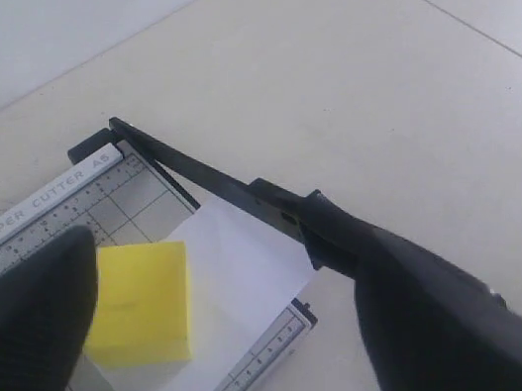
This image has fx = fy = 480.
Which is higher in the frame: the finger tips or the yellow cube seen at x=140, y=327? The finger tips.
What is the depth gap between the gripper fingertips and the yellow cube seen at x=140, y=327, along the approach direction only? Approximately 12.0 cm.
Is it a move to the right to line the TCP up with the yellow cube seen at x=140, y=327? No.
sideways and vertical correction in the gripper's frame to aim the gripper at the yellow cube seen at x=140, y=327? 4.9 cm left, 12.1 cm down.
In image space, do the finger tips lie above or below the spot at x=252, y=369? Above.
